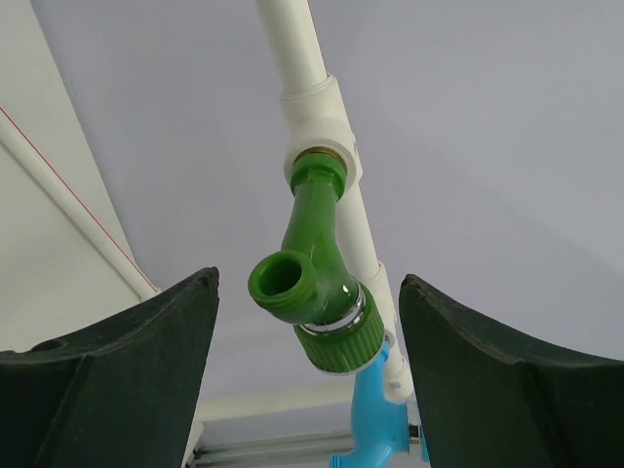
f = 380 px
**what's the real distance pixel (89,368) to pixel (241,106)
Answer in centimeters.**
Approx. 51.0 cm.

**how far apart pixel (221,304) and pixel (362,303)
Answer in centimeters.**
Approx. 50.3 cm.

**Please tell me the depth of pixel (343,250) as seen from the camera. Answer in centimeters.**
Approx. 25.6 cm.

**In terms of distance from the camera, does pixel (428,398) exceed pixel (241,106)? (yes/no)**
No.

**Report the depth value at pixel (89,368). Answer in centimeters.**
Approx. 6.5 cm.

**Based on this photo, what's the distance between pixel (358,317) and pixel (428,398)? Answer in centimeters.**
Approx. 4.7 cm.

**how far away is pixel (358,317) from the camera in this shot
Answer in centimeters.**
Approx. 15.1 cm.

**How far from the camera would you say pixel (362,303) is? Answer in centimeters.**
Approx. 15.6 cm.

